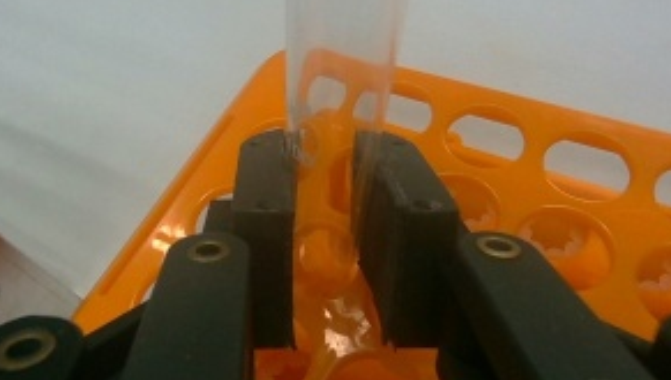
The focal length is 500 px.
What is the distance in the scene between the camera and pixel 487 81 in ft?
0.649

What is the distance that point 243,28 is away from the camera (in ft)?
0.745

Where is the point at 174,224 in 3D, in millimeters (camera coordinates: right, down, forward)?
(-38, 8, 115)

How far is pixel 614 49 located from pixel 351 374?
6.84 inches

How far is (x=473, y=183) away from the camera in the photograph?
0.117 metres

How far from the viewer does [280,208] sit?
0.253 feet

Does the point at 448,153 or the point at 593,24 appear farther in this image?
the point at 593,24

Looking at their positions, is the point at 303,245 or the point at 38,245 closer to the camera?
the point at 303,245

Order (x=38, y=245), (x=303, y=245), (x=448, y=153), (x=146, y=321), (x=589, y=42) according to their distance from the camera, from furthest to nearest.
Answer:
(x=589, y=42) → (x=38, y=245) → (x=448, y=153) → (x=303, y=245) → (x=146, y=321)

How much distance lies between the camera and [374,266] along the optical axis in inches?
3.38

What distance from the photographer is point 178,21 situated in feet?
0.767

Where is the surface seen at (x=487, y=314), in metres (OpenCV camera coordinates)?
(0.019, 0.015, 0.065)

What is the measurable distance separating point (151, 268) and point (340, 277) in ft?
0.149

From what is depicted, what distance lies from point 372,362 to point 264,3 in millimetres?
190

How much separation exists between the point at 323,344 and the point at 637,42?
0.181 m

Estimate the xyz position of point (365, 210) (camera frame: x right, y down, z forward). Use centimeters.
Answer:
(0.5, 0.4, 8.9)

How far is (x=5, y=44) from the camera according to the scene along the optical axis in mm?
236

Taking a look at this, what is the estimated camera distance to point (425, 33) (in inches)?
8.50

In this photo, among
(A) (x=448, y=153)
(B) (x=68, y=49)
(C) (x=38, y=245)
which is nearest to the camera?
(A) (x=448, y=153)

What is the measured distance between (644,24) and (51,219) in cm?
24.2

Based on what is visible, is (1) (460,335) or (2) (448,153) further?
(2) (448,153)

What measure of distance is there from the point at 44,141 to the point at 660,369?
0.213 meters

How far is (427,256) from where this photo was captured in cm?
7.7
